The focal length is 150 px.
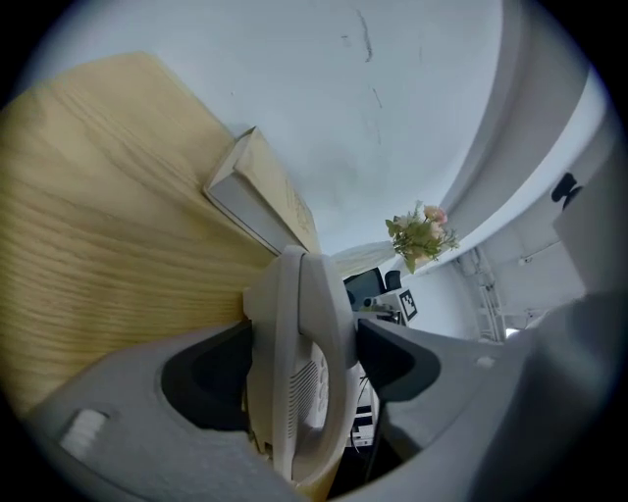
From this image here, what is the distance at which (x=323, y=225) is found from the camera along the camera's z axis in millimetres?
522

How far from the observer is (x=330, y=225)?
0.53 metres

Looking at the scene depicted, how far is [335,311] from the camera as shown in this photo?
2.79 inches

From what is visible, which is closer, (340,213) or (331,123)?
(331,123)

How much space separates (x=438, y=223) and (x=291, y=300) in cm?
36.0

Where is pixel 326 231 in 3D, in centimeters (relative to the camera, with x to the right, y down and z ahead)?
(5.1, -6.4, 56.8)

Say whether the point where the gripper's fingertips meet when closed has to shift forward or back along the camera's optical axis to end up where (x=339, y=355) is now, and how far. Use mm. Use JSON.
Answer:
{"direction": "back", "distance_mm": 45}

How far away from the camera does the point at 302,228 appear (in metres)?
0.23

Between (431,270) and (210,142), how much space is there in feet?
12.41

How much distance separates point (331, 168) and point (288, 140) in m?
0.11

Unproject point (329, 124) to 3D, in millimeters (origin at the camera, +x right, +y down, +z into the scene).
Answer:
(28, -217, 212)

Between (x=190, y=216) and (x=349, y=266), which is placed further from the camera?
(x=349, y=266)

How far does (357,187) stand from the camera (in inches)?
14.90

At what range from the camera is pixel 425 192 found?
45.3cm

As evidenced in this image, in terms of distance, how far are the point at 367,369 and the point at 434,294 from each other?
363.9cm

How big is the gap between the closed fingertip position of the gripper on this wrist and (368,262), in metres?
0.28

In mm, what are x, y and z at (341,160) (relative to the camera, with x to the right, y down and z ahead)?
(62, -191, 289)

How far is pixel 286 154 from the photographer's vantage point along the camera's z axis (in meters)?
0.25

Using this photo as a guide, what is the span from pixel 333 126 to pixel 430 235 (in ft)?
0.99

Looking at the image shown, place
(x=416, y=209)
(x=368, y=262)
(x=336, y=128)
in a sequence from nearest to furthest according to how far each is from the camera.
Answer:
(x=336, y=128)
(x=416, y=209)
(x=368, y=262)

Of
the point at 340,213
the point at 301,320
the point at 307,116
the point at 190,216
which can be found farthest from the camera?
the point at 340,213

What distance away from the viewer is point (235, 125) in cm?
17.8

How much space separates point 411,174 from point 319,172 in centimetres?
28.1

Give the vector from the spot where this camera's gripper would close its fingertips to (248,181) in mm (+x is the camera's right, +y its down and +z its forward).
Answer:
(-63, -111, 5)

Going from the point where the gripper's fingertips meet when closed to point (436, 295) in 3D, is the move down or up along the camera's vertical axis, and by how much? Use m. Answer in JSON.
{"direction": "down", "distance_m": 0.943}

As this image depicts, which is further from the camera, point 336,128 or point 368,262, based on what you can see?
point 368,262

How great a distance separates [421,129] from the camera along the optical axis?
0.23m
